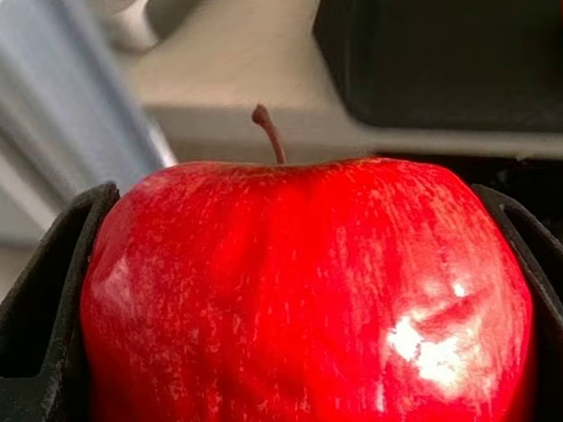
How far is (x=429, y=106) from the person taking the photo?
0.38m

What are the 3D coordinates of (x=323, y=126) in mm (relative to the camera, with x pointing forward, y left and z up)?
(419, -29, 60)

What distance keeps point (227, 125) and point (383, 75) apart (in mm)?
124

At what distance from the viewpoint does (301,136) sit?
431mm

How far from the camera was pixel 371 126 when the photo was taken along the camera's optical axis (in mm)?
392

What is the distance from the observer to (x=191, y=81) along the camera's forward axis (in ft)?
1.51

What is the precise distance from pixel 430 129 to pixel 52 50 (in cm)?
23.2

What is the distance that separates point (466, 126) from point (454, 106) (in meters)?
0.02

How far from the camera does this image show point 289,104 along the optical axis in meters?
0.42

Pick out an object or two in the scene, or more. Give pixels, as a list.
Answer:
- red apple (302,336)

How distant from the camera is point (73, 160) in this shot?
324 mm

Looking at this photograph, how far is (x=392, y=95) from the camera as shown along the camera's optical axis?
0.40 meters

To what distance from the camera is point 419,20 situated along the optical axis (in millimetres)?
434

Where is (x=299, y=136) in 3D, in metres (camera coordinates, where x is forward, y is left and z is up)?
(0.432, -0.012, 0.055)

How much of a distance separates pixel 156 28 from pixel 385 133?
20.5 cm
